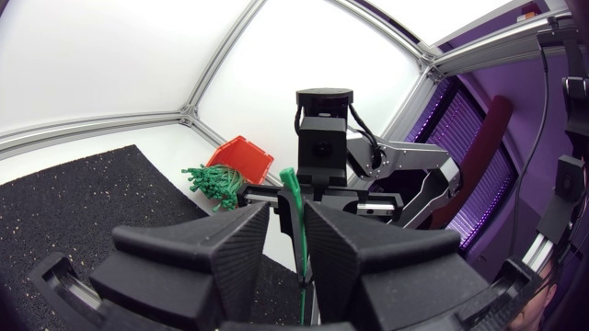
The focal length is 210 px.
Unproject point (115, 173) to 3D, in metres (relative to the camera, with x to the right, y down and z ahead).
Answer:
(-0.368, 0.051, 0.339)

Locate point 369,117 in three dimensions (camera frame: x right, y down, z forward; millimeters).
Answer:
(312, -122, 728)

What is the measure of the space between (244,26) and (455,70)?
2.654ft

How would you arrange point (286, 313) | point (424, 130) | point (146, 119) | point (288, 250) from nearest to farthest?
point (286, 313)
point (288, 250)
point (146, 119)
point (424, 130)

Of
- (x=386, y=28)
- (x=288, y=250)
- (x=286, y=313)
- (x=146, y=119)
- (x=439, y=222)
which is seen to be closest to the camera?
(x=286, y=313)

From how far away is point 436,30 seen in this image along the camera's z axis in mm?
454

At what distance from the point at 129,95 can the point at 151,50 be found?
149 millimetres

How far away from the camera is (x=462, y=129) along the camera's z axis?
2097mm

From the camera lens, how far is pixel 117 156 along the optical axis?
378 millimetres

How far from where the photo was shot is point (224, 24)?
0.67 metres

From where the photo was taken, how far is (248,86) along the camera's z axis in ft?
2.55

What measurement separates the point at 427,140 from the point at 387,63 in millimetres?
2004

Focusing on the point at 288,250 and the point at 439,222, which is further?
the point at 439,222

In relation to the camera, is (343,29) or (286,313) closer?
(286,313)

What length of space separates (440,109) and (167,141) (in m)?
2.79

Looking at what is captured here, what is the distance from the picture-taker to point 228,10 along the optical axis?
2.044ft

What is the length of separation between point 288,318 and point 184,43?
79.4cm

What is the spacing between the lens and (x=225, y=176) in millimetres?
499

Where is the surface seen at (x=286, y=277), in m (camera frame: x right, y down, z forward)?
(0.002, 0.290, 0.411)

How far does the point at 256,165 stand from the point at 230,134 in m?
0.21

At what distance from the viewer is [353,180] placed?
73.9cm

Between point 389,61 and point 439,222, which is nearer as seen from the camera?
point 389,61

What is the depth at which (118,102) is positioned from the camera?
0.45 meters
